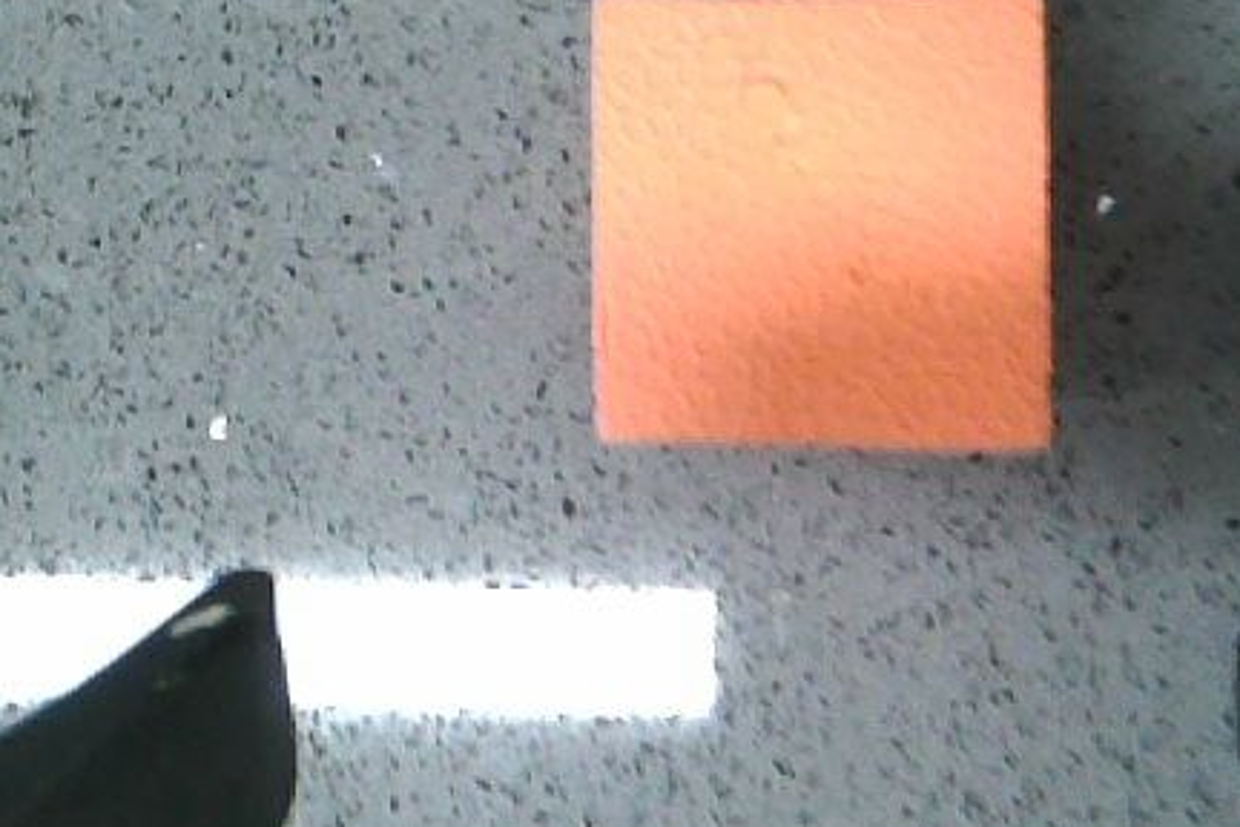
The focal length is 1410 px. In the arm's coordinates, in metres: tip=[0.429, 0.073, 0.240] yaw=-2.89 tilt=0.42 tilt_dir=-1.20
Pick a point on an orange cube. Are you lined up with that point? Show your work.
Orange cube: at (825, 234)
Going straight down, the gripper lands at: (835, 508)
Error right in the image ≈ 0.001 m
Error up in the image ≈ 0.042 m
Image right, in the arm's axes = (cos(yaw), sin(yaw)) = (cos(-2.89), sin(-2.89)) = (-0.969, -0.249)
Image up, in the arm's axes = (-sin(yaw), cos(yaw)) = (0.249, -0.969)
Move = error right × image right + error up × image up = 0.001 × (-0.969, -0.249) + 0.042 × (0.249, -0.969) = (0.009, -0.041) m
New position = tip + move = (0.429, 0.073) + (0.009, -0.041) = (0.438, 0.032) m
Length of the move = √(0.009² + (-0.041)²) = 0.042 m
Lined up (within 0.02 m)? 0.042 ≥ 0.02, so no
